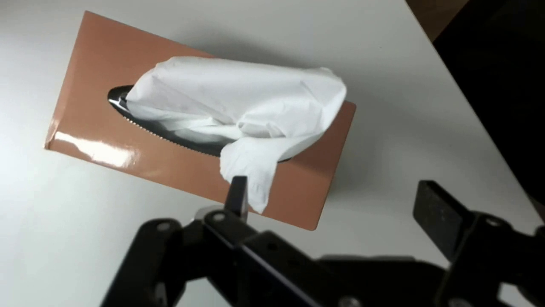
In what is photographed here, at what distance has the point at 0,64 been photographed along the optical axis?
14.29 inches

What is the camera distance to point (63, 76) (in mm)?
368

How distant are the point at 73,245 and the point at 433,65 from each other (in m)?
0.498

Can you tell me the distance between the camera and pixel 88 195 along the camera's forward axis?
0.376 m

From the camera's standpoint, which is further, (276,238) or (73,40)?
(73,40)

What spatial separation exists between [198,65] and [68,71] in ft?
0.400

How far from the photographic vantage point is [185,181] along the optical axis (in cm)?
25.8

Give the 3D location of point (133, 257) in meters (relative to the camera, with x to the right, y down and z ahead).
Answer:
(-0.042, 0.030, 0.093)

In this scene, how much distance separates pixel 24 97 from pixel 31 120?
0.027 metres

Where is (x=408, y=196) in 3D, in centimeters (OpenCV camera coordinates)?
(17.3, 5.4, 40.3)

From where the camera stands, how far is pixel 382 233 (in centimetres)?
40.3

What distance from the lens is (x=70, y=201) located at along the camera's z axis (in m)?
0.375

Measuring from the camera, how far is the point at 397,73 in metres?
0.396

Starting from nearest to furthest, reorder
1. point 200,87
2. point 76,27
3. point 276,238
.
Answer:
point 276,238 < point 200,87 < point 76,27

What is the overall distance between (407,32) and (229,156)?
0.320 m

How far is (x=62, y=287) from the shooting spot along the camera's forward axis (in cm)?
37.8

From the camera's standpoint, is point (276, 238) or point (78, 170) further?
point (78, 170)

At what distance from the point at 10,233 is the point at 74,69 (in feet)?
0.838

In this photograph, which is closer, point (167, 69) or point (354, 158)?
point (167, 69)

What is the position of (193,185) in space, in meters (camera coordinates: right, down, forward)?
(-0.067, 0.025, 0.259)

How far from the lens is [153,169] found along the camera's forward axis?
0.837 ft

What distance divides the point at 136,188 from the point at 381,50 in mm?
348

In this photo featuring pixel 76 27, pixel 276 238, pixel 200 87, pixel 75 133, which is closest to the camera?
pixel 276 238
